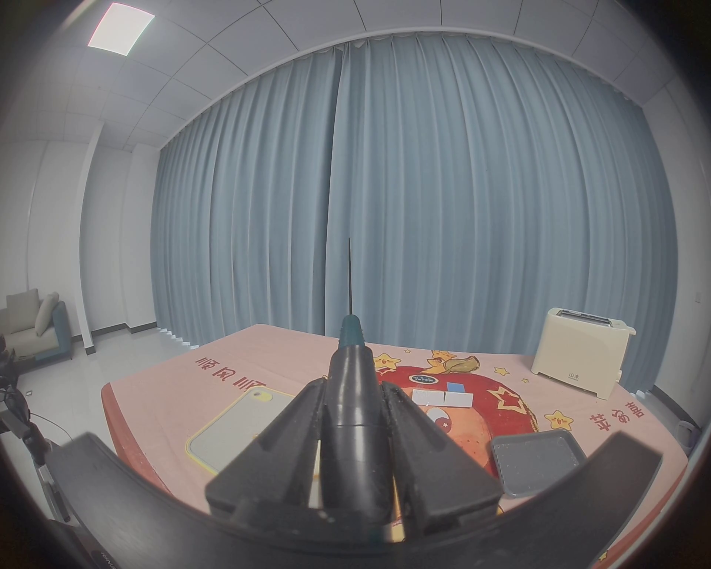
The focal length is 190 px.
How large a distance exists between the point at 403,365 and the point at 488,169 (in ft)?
3.616

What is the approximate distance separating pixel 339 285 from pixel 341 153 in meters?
0.805

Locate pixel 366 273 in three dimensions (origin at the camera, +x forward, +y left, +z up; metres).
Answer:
(1.085, -0.062, 0.065)

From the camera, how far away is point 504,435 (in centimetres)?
20.0

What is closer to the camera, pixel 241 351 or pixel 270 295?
pixel 241 351

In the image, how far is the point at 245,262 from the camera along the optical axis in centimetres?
140.0

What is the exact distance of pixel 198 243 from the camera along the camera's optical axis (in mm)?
1546

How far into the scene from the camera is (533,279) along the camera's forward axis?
82.7cm

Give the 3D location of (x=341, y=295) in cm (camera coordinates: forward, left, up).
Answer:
(114.4, 8.2, -6.4)

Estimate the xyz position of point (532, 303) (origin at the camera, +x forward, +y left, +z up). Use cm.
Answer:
(83.7, -99.4, -10.8)

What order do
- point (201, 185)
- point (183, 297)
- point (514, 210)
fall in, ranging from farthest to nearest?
point (183, 297)
point (201, 185)
point (514, 210)

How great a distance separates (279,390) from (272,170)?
1.389 m

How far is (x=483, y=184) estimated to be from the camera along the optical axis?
0.845m

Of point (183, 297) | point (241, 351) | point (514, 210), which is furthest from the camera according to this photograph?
point (183, 297)

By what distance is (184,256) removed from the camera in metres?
1.649

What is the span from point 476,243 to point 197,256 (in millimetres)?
2294

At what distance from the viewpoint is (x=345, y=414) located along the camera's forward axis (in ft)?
0.202

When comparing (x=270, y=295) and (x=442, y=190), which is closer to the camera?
(x=442, y=190)

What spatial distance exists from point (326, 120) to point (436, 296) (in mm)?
1319

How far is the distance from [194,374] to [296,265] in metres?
0.927

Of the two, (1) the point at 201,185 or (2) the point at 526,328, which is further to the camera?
(1) the point at 201,185

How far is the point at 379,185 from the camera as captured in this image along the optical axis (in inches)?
40.83

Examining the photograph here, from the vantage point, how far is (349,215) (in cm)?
109.9
